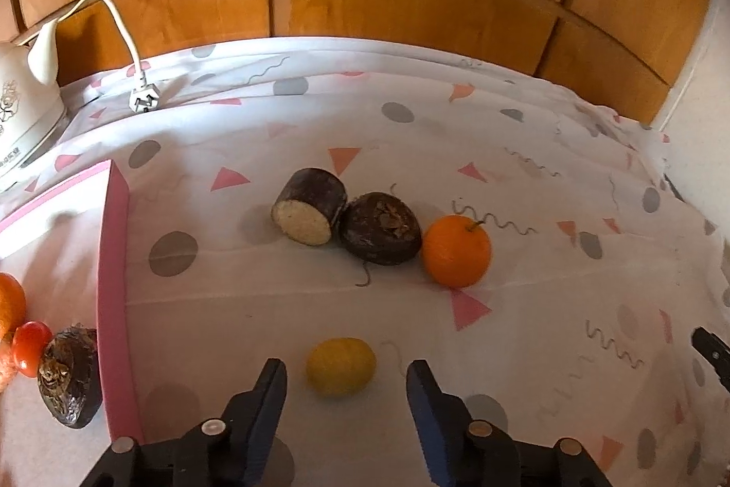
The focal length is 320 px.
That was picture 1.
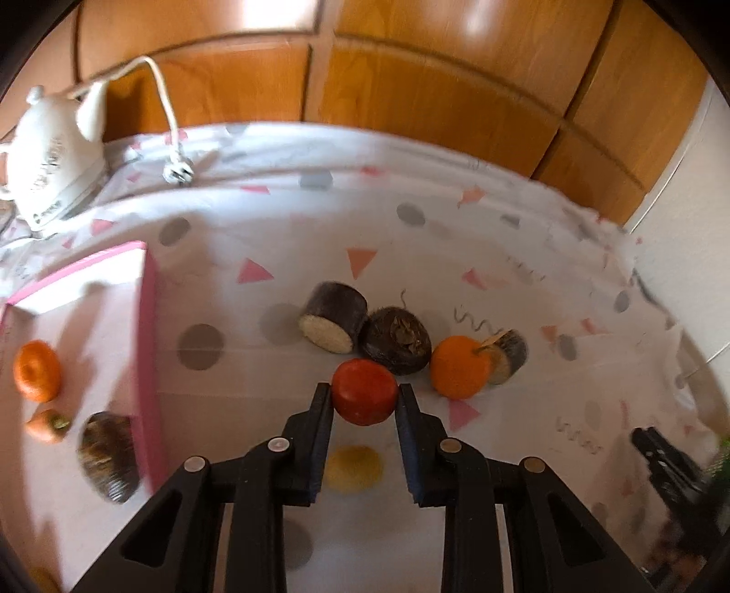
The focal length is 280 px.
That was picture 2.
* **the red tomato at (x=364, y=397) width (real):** 2.8cm
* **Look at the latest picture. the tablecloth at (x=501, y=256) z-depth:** 26.9cm
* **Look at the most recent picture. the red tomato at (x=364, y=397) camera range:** 10.5cm
